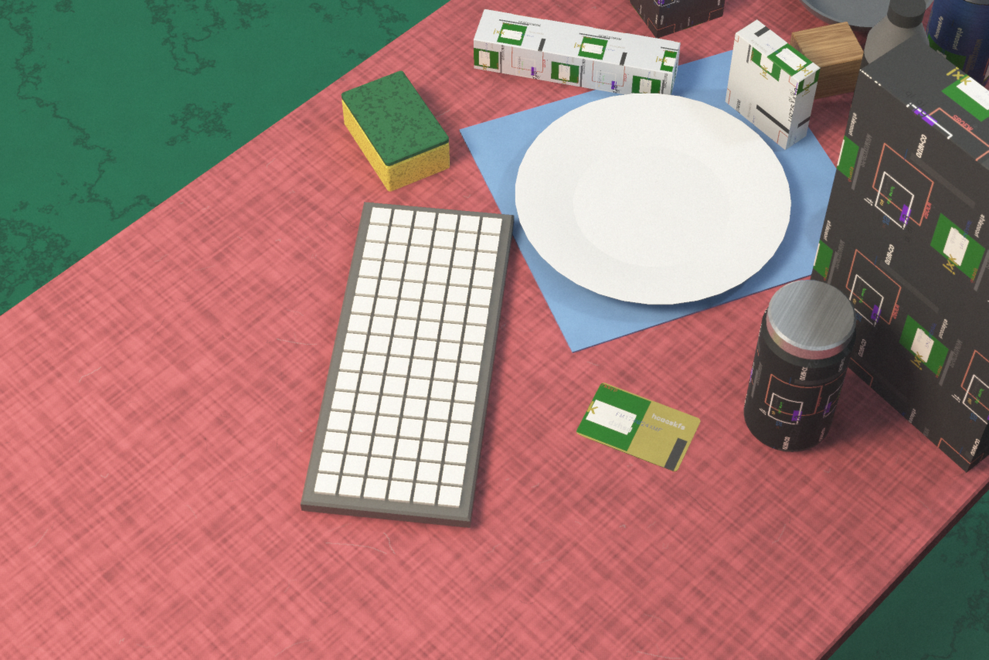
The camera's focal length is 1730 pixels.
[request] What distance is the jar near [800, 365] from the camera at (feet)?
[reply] 4.1 feet or so.
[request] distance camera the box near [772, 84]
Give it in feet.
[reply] Roughly 4.9 feet from the viewpoint.
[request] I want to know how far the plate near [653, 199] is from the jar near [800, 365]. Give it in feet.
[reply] About 1.0 feet, straight-line.
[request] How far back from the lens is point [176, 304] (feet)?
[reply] Roughly 4.7 feet from the viewpoint.
